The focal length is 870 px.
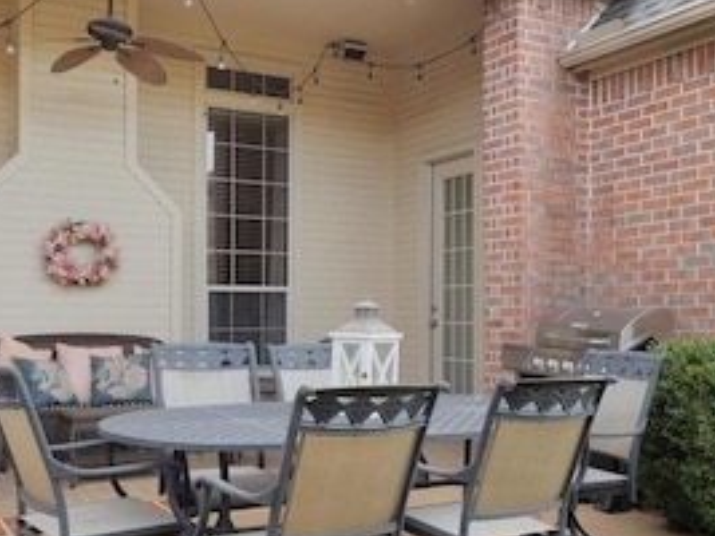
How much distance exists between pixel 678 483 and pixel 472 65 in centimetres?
491

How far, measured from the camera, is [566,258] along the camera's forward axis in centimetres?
643

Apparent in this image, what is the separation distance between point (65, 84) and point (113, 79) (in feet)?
1.33

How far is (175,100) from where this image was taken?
8.17 m

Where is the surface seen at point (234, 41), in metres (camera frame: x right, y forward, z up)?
(-1.16, 8.49, 2.13)

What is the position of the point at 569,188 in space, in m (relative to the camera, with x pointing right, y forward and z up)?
(1.57, 6.47, 0.57)

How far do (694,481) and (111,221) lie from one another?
4956mm

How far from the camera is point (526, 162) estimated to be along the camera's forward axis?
20.6ft

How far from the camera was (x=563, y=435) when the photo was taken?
309cm

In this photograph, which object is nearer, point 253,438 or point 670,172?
point 253,438

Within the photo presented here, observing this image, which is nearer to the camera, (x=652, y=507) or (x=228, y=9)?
(x=652, y=507)

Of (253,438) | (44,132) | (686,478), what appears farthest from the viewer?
(44,132)

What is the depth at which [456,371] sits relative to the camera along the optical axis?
865 centimetres

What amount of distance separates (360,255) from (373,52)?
2103mm

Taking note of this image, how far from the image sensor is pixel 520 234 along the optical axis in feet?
20.4

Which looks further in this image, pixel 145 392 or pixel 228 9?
pixel 228 9

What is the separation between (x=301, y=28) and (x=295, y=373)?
15.8ft

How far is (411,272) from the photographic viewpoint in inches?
355

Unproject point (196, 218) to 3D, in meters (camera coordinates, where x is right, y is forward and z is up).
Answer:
(-1.49, 8.20, 0.44)

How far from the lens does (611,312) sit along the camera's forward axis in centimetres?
551

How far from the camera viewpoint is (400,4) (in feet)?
25.7

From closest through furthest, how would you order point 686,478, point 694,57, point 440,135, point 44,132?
point 686,478, point 694,57, point 44,132, point 440,135

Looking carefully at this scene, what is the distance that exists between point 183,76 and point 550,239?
389cm
